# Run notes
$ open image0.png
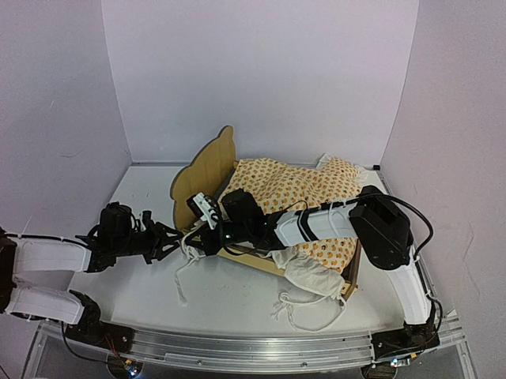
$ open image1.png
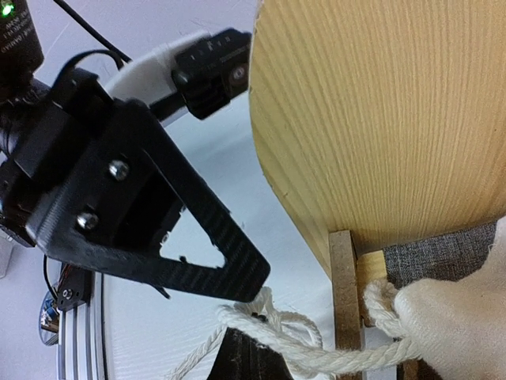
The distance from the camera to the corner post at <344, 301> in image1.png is 8.9 cm.
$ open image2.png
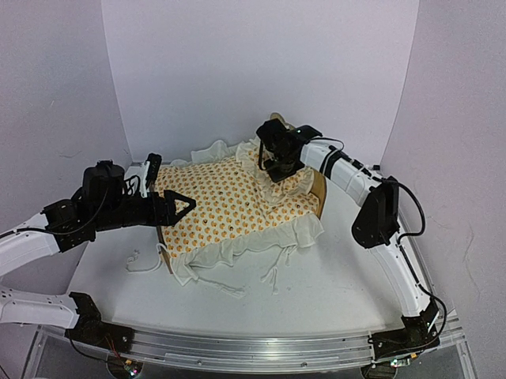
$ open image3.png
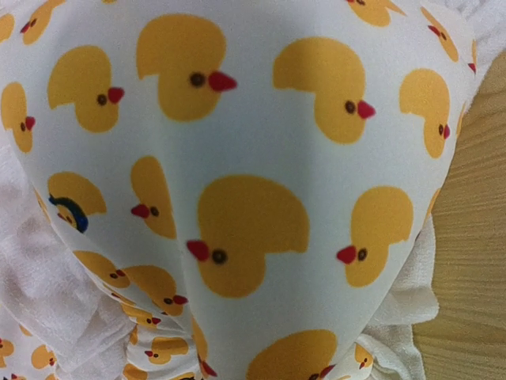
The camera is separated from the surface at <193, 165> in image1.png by 34.5 cm.
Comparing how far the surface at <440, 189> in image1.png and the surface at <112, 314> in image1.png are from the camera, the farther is the surface at <112, 314> in image1.png.
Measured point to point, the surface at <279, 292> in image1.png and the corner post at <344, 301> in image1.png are 12.0 cm apart.
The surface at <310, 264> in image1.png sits 20.4 cm from the camera.
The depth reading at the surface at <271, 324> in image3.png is 6.8 cm.
